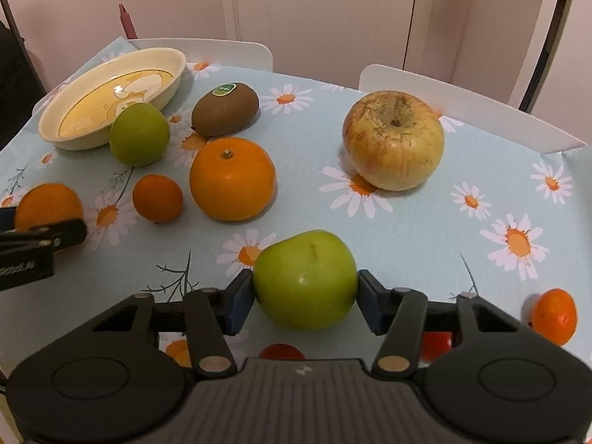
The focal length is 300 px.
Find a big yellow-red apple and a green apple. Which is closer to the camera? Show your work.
Big yellow-red apple: pixel (393, 144), depth: about 17.9 cm
Green apple: pixel (305, 279), depth: about 11.5 cm
Depths: 11.5 < 17.9
Answer: green apple
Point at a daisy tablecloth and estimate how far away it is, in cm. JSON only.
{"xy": [482, 165], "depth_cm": 23.9}
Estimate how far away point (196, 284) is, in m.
0.17
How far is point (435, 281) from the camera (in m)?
0.17
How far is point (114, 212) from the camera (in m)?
0.21
